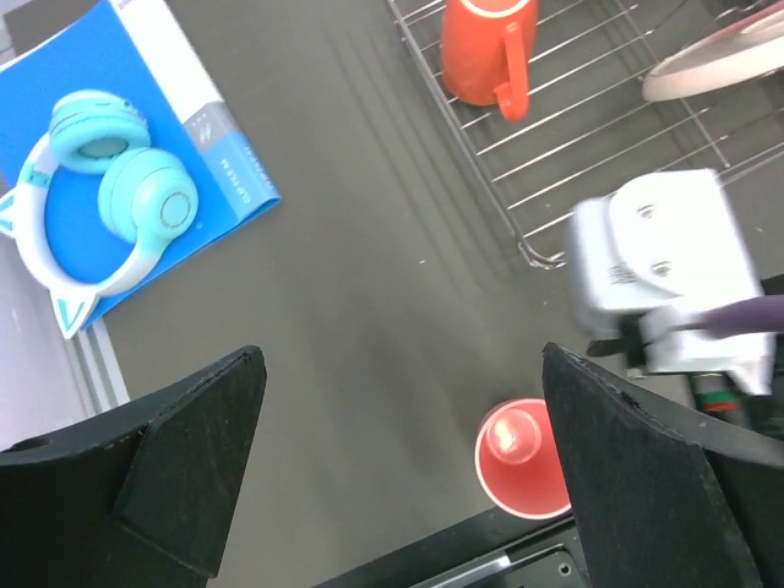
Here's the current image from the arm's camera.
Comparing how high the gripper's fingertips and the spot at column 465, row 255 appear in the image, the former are lower.
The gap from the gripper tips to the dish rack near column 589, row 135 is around 39.3 cm.
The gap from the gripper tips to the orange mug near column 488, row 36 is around 30.6 cm.
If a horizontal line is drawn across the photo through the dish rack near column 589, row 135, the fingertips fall below it.
